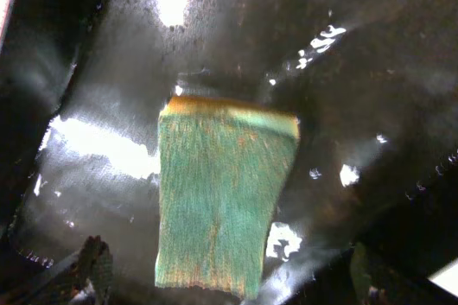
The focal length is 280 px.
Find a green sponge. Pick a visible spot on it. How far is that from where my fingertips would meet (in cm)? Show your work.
Where the fingertips would meet: at (229, 255), depth ≈ 9.5 cm
Green sponge: at (227, 145), depth ≈ 11.0 cm
Forward = object depth − fingertip depth = 11.0 − 9.5 = 1.5 cm
Right of the fingertips ≈ -0.1 cm
Down from the fingertips ≈ -3.8 cm
Total distance = √(forward² + right² + down²) = √(1.5² + (-0.1)² + (-3.8)²) = 4.1 cm
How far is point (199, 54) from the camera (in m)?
0.124
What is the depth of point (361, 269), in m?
0.089
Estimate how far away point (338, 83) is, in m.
0.126
